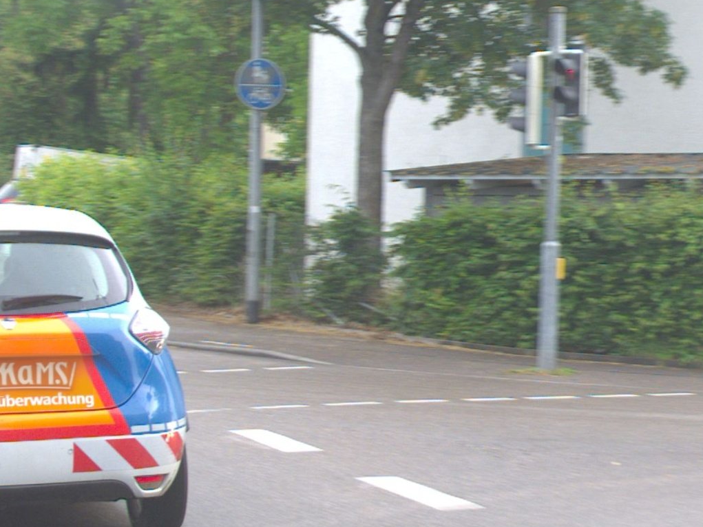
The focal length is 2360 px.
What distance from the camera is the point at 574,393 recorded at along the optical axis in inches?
818

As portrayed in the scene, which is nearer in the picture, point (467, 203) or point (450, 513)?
point (450, 513)

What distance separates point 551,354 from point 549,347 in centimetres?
18

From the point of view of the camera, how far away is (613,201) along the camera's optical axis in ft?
79.9

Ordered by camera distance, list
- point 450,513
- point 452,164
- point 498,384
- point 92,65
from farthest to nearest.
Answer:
1. point 92,65
2. point 452,164
3. point 498,384
4. point 450,513

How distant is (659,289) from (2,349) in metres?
14.5

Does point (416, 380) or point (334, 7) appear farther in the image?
point (334, 7)

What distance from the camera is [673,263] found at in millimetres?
23782

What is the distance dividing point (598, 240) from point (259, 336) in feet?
13.1

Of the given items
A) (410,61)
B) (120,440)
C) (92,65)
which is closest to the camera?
(120,440)

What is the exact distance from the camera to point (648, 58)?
2660 cm

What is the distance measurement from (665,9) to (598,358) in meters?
8.97

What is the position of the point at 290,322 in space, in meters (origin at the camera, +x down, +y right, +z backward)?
(0.69, -0.72, -27.93)

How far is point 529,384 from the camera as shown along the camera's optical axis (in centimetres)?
2167

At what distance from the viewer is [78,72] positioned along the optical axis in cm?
6281

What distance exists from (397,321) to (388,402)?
7.61 metres

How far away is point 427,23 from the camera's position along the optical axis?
91.0 feet

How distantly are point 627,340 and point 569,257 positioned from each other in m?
1.92

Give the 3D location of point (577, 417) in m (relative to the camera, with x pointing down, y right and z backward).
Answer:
(1.16, 1.71, -17.85)

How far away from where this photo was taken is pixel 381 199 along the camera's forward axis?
28289 millimetres

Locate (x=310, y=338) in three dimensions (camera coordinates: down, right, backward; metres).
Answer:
(0.82, -0.44, -25.85)

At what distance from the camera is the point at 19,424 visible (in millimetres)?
9927

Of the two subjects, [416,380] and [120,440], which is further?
[416,380]
